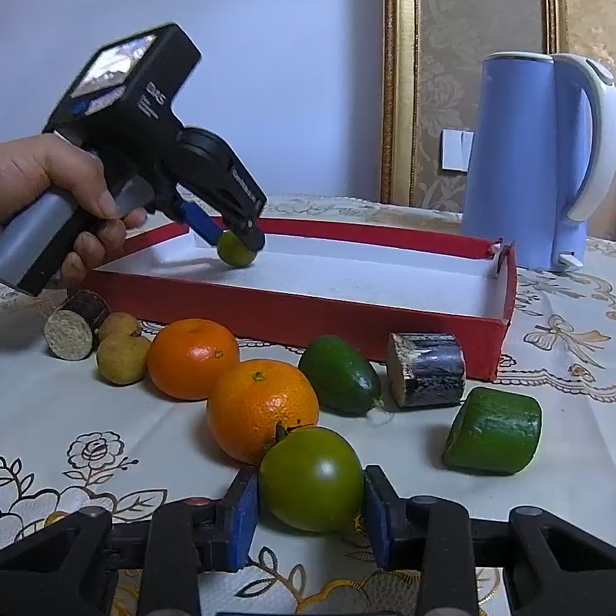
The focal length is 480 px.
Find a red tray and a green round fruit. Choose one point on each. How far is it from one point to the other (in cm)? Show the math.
Red tray: pixel (362, 283), depth: about 37.8 cm
Green round fruit: pixel (312, 472), depth: about 12.8 cm
Offset across the image: about 10.5 cm
Depth offset = 37.8 - 12.8 = 25.0 cm
Total distance = sqrt(offset across the image^2 + depth offset^2) = sqrt(10.5^2 + 25.0^2) = 27.1 cm
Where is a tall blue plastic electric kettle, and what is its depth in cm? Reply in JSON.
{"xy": [549, 122], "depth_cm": 38.5}
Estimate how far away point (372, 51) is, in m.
0.91
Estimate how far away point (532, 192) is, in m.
0.42
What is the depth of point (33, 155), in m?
0.20
